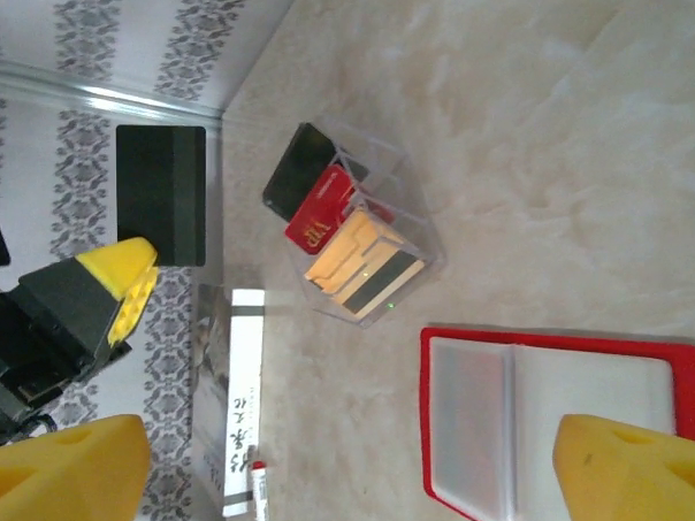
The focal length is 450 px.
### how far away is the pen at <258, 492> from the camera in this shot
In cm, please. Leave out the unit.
51.0

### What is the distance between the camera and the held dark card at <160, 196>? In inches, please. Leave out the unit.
10.8

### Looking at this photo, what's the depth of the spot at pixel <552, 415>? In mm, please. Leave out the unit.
209

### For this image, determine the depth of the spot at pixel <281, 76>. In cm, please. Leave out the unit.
54.4

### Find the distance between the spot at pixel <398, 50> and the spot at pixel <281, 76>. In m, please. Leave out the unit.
0.241

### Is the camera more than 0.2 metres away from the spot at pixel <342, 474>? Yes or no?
yes

